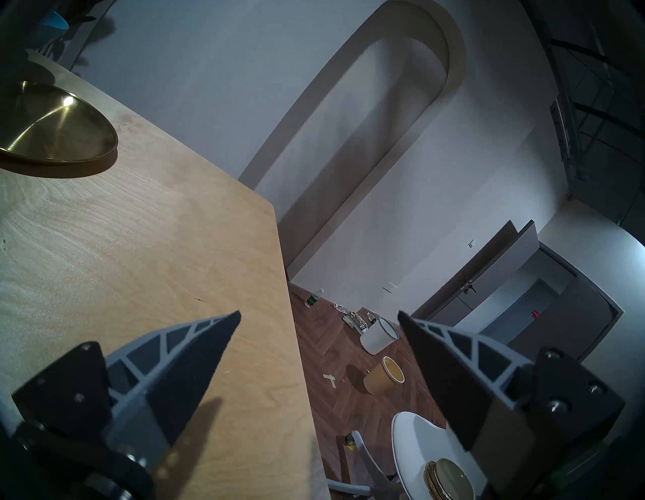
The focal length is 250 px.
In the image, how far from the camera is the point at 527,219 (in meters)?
2.89

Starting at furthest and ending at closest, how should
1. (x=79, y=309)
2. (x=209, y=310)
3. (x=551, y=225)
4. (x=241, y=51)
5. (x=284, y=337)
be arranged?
(x=551, y=225)
(x=241, y=51)
(x=284, y=337)
(x=209, y=310)
(x=79, y=309)

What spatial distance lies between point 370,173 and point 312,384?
1.55 metres

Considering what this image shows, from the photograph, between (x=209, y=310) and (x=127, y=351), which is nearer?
(x=127, y=351)

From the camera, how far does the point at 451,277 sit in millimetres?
3050

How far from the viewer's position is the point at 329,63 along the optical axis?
4.720ft

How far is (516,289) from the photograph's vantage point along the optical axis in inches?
176.98

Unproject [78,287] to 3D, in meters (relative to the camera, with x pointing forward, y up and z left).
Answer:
(0.141, -0.025, 0.166)

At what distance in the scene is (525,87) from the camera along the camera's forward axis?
163.2 cm

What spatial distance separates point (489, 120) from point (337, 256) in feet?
5.44

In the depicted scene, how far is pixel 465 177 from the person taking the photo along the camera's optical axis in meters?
1.97

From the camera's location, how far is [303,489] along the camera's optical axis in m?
0.14

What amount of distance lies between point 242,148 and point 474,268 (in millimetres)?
3011

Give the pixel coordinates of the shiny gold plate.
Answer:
[52,129]

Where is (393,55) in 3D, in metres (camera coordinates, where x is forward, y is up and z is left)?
(1.494, 1.333, -0.507)

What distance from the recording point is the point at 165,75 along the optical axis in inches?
48.63

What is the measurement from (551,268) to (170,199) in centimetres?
627.6

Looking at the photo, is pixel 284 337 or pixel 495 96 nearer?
pixel 284 337
